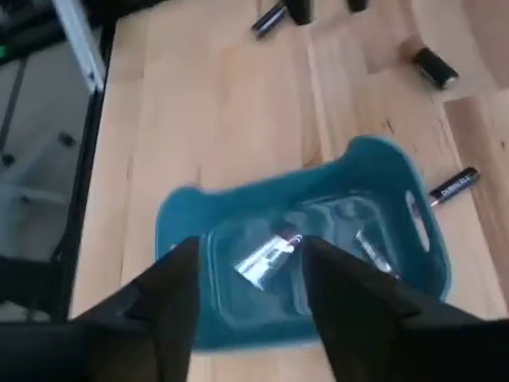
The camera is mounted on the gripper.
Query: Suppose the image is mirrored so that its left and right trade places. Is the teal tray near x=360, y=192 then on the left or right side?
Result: left
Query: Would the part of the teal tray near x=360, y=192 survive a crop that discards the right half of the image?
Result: no
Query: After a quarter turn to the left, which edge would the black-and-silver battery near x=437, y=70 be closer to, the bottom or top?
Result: top
